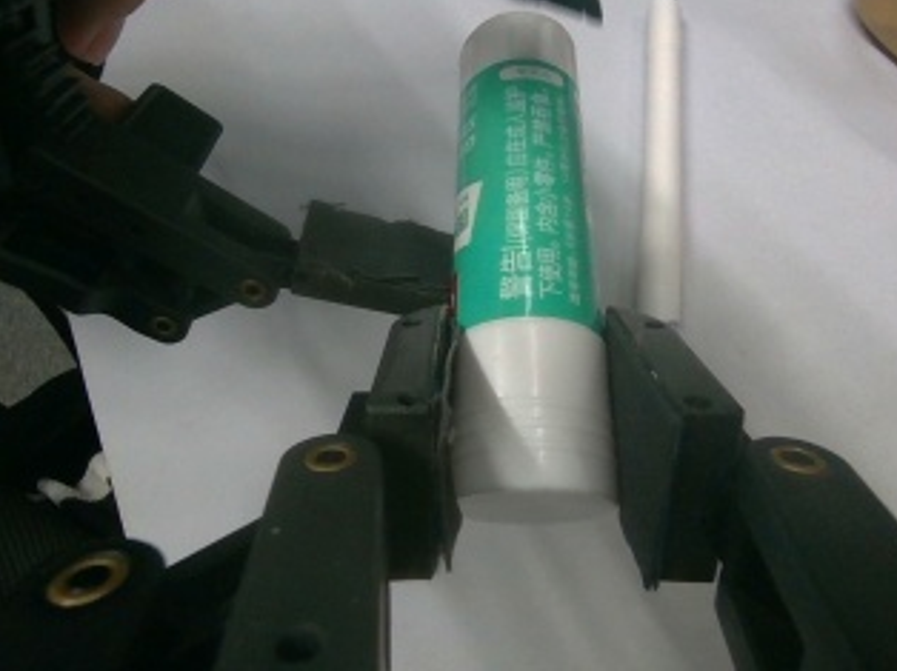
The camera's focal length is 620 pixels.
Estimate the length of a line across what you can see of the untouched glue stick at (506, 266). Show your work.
Real span ≈ 1.8 cm
Edges: (455, 266), (589, 266)
Apparent span = 589 − 455 = 134 px
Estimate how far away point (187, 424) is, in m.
0.206
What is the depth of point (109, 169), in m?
0.112
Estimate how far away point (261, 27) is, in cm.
29.1
